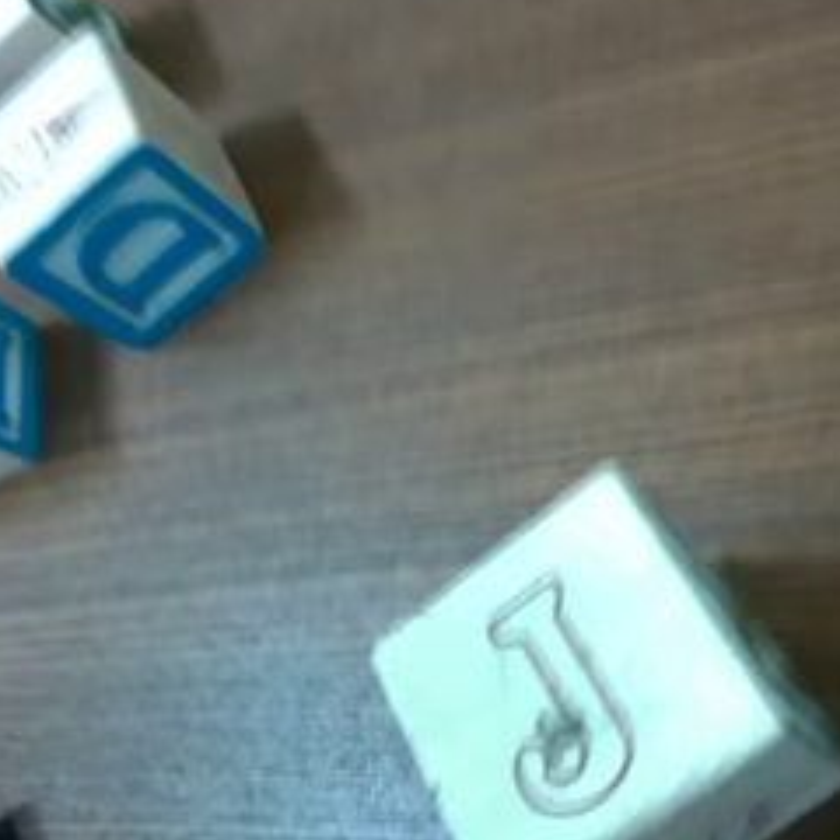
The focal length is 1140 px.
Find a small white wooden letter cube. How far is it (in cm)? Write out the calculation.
Position in the image: (117, 215)
Edge pixels: (7, 98), (209, 300)
Span in the image = √((209 - 7)² + (300 - 98)²) = 286 px
Actual span ≈ 4.4 cm
Depth = focal length · actual span / span in the image = 1140 · 4.4 / 286 = 17.5 cm
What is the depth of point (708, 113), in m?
0.154
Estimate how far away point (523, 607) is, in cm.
10.3
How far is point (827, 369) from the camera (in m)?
0.132
